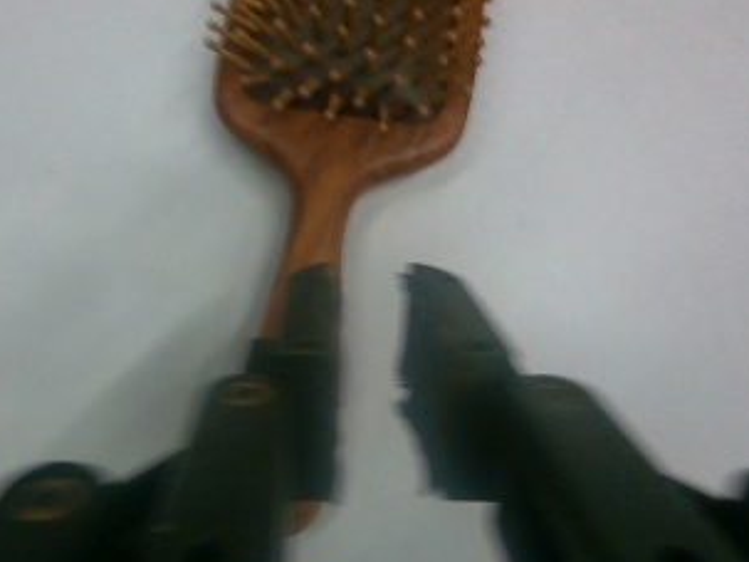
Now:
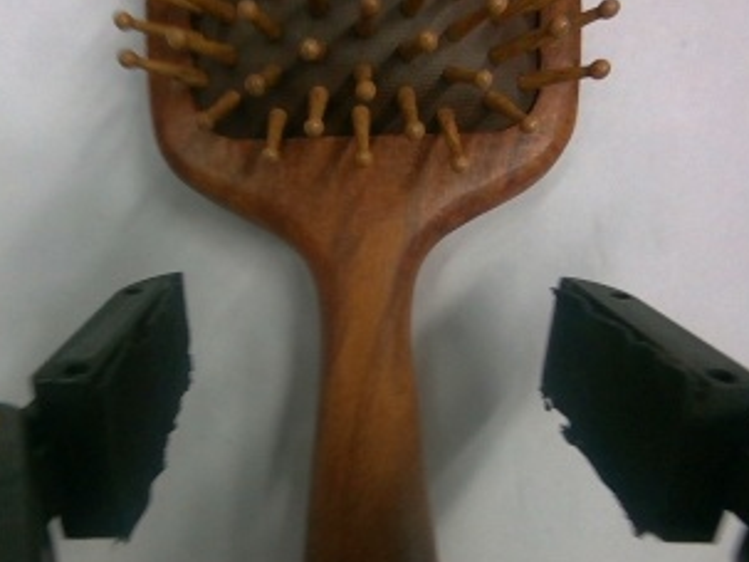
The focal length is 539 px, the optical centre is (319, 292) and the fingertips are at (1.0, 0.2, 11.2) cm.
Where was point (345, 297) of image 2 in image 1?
[307, 204]
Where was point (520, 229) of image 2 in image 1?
[430, 200]
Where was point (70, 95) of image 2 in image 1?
[165, 70]
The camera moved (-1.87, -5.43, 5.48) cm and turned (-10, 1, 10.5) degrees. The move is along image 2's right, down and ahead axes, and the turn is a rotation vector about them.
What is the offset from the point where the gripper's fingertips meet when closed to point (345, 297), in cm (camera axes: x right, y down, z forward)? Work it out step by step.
Same point in image 1: (307, 204)
Lens distortion: small
Without the rotation = (307, 204) rotated by (10, -1, -10.5) degrees = (271, 109)
Shift in y = 109 − 297 = -188 px
Pixels from centre = 109 − 292 = -183 px
Depth = (focal length × move down − pixels from centre × move ahead) / shift = (539 × (-5.43) − (-183) × 5.48) / (-188) = (-2926.77 − (-1002.84)) / (-188) = -1923.93 / (-188) = 10.2 cm
Right of the camera = (x − centre x) × depth / focal length = (345 − 319) × 10.2 / 539 = 0.5 cm
Down from the camera = (y − centre y) × depth / focal length = (297 − 292) × 10.2 / 539 = 0.1 cm
From the fingertips = (right, down, depth) − fingertips = (0.5, 0.1, 10.2) − (1.0, 0.2, 11.2) = (-0.5, -0.1, -1.0) cm
Between the fingers? yes
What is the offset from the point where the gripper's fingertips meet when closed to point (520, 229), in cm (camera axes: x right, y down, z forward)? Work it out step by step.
Same point in image 1: (430, 200)
Lens distortion: small
Without the rotation = (430, 200) rotated by (10, -1, -10.5) degrees = (397, 81)
Shift in y = 81 − 229 = -148 px
Pixels from centre = 81 − 292 = -211 px
Depth = (focal length × move down − pixels from centre × move ahead) / shift = (539 × (-5.43) − (-211) × 5.48) / (-148) = (-2926.77 − (-1156.28)) / (-148) = -1770.49 / (-148) = 12.0 cm
Right of the camera = (x − centre x) × depth / focal length = (520 − 319) × 12.0 / 539 = 4.5 cm
Down from the camera = (y − centre y) × depth / focal length = (229 − 292) × 12.0 / 539 = -1.4 cm
From the fingertips = (right, down, depth) − fingertips = (4.5, -1.4, 12.0) − (1.0, 0.2, 11.2) = (3.5, -1.6, 0.8) cm
Between the fingers? maybe
